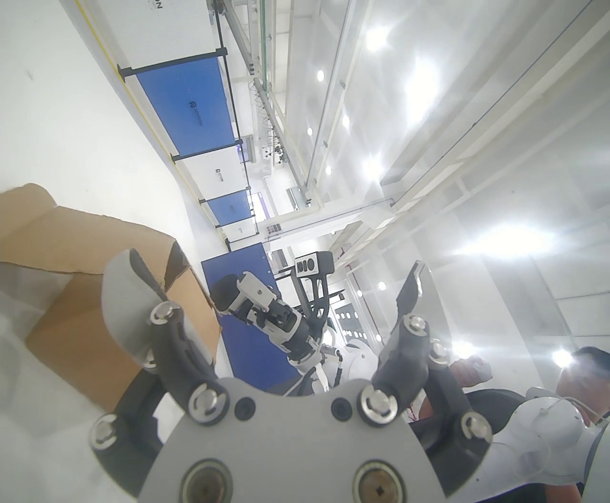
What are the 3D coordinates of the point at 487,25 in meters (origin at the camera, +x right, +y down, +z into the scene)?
(2.647, -3.117, 2.741)

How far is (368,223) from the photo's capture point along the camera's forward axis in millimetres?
6071

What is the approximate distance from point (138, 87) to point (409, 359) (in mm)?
3494

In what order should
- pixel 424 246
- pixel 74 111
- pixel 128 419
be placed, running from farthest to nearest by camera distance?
pixel 424 246
pixel 74 111
pixel 128 419

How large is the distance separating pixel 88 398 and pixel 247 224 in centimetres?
576.7

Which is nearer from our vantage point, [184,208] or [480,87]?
[184,208]

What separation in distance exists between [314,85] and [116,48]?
416.7 centimetres

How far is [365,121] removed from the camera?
4747 mm

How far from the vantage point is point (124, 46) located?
6.689ft

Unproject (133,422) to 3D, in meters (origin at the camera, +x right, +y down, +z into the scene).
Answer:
(-0.051, 0.054, 0.067)

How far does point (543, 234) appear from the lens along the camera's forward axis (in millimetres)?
3594

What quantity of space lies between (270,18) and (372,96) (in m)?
2.730

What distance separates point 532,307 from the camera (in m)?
3.871

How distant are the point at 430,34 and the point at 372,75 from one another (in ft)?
3.631

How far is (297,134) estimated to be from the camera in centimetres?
637.3

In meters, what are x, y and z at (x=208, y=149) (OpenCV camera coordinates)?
(-1.353, -1.573, 3.477)

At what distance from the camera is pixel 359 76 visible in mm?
4277

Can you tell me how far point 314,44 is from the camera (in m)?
4.556

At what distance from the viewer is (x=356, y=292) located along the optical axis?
785.9 cm

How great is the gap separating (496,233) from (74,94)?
5685 mm

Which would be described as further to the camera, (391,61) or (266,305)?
(391,61)

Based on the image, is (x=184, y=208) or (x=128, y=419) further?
(x=184, y=208)

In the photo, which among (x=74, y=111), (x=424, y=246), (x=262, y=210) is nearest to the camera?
(x=74, y=111)
